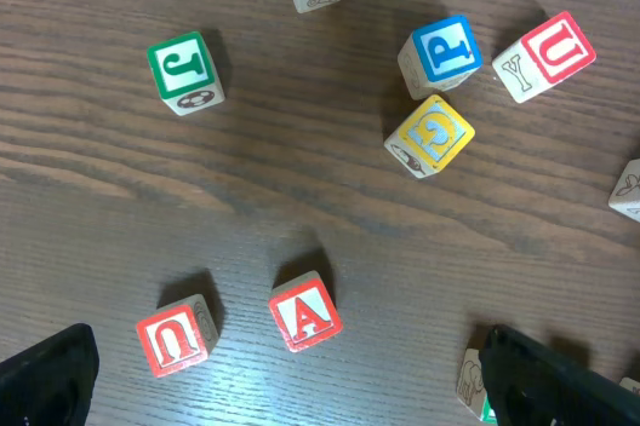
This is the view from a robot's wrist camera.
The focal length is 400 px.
Q: For someone standing across from the camera and looking straight back at it, is the wooden cube @ (434, 134) to the right or left of the block @ (553, 51)?
A: right
Q: Sweeping the gripper from the image's right edge toward its left edge, which object does it meet first, the wooden cube @ (434, 134) or the block @ (553, 51)?
A: the block
Q: If this photo were flipped upside down, would the block @ (553, 51) appear above the wooden cube @ (434, 134)?
A: no
